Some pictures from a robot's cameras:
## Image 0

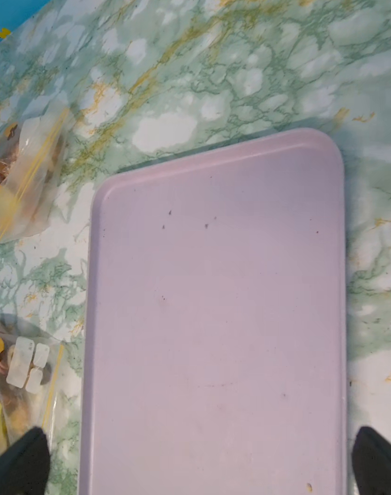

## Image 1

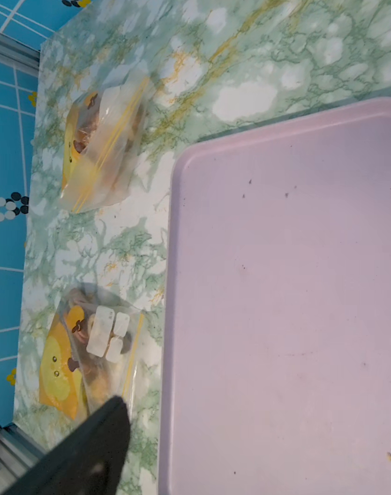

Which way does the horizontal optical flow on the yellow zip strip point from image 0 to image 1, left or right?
right
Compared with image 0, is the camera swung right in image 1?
no
